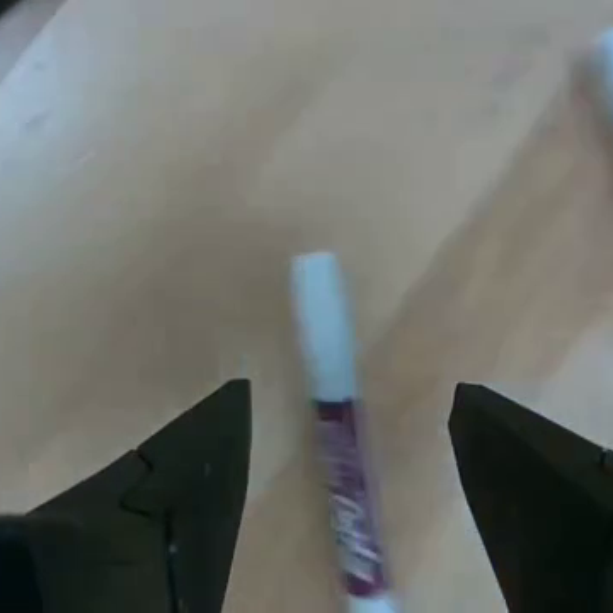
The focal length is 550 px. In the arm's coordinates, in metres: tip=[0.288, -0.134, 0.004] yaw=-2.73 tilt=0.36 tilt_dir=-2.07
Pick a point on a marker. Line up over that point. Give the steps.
Marker: at (322, 312)
Going straight down, the gripper lands at: (333, 389)
Offset right in the picture ≈ -0.003 m
Offset up in the picture ≈ 0.018 m
Picture right, in the arm's axes = (cos(yaw), sin(yaw)) = (cos(-2.73), sin(-2.73)) = (-0.916, -0.400)
Picture up, in the arm's axes = (-sin(yaw), cos(yaw)) = (0.400, -0.916)
Move = offset right × picture right + offset up × picture up = -0.003 × (-0.916, -0.400) + 0.018 × (0.400, -0.916) = (0.010, -0.015) m
Goal = tip + move = (0.288, -0.134) + (0.010, -0.015) = (0.298, -0.149) m
Length of the move = √(0.010² + (-0.015)²) = 0.018 m
Lined up before moving (within 0.02 m)? 0.018 < 0.02, so yes
